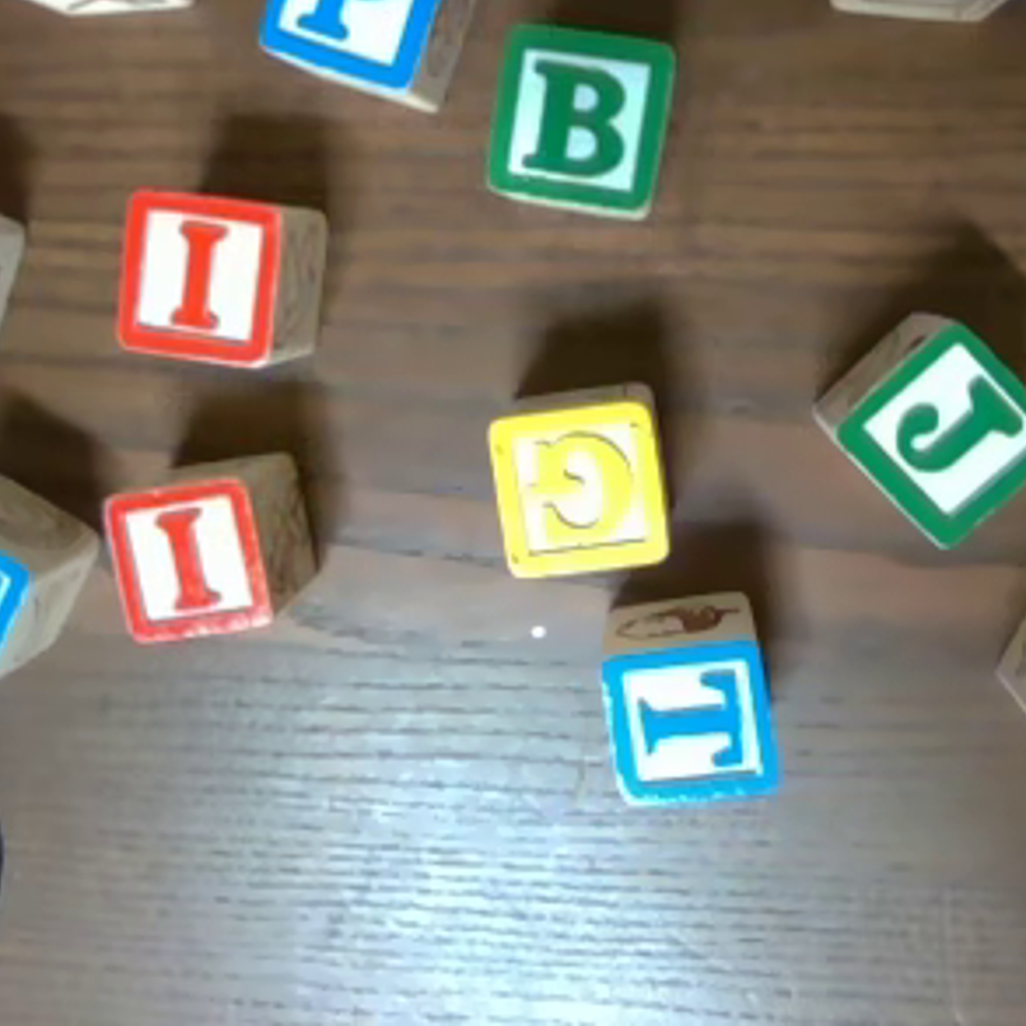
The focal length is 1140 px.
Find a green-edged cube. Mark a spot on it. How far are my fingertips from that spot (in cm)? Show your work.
Where the fingertips would meet: pixel (532, 808), depth ~ 9.5 cm
Green-edged cube: pixel (583, 120), depth ~ 20.2 cm
Ahead = object depth - fingertip depth = 20.2 - 9.5 = 10.7 cm
Right of the fingertips ~ 0.9 cm
Down from the fingertips ~ -8.3 cm
Total distance = sqrt(ahead**2 + right**2 + down**2) = sqrt(10.7**2 + 0.9**2 + (-8.3)**2) = 13.6 cm
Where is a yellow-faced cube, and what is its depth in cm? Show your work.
Pixel: (572, 442)
Edges: (567, 393), (589, 570)
Size in pixels = sqrt((589 - 567)**2 + (570 - 393)**2) = 178 px
Physical size ~ 3.3 cm
Depth = focal length * physical size / size in pixels = 1140 * 3.3 / 178 = 21.1 cm
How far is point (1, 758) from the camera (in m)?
0.264
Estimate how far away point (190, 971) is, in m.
0.264
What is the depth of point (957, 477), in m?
0.201
